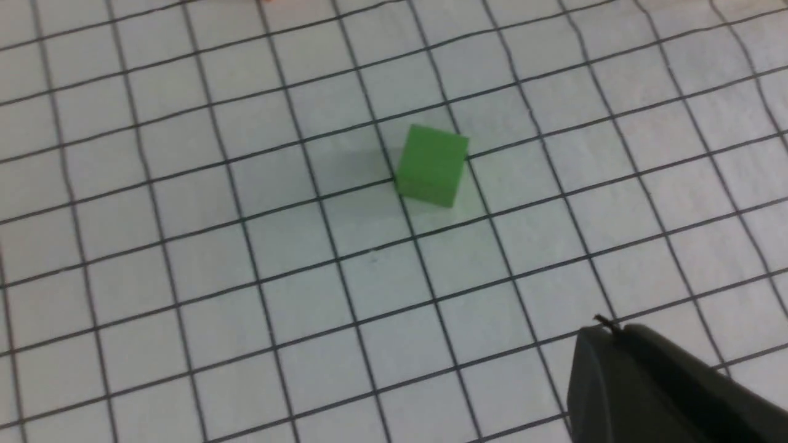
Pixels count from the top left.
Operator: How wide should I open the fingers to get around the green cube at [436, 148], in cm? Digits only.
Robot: 3.5
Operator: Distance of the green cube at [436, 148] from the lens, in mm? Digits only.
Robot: 312
